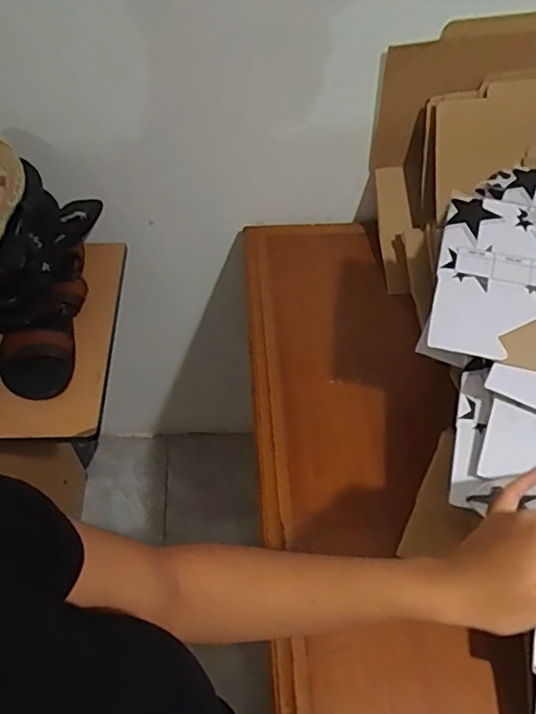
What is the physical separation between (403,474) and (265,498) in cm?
17.9

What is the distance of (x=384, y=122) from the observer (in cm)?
91.2

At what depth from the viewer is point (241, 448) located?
1544 millimetres

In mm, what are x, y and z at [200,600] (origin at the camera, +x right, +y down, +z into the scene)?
(-48, 172, 382)

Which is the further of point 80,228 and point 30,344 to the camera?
point 80,228

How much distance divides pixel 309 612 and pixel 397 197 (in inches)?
30.21

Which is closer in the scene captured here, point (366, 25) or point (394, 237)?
point (366, 25)

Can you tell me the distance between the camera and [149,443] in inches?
62.96

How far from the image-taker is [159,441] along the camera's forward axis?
159.7cm

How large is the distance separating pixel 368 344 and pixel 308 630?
518mm

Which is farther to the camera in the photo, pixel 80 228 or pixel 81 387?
pixel 80 228

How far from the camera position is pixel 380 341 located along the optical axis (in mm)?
841

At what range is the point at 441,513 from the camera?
0.644 metres

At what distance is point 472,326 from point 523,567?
0.299 meters

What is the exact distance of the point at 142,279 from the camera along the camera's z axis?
113.9 cm

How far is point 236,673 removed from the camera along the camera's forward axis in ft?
1.866

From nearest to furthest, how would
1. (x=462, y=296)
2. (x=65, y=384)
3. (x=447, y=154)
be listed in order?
(x=462, y=296) → (x=65, y=384) → (x=447, y=154)

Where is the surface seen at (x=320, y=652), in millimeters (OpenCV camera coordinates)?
(56, 313, 575)

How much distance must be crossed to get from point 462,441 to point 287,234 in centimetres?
56.7

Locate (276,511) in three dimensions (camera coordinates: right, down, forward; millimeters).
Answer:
(11, 188, 670)

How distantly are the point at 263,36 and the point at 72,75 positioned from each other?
0.307m

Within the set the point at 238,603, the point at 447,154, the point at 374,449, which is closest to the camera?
the point at 238,603

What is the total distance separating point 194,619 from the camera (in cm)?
38.0
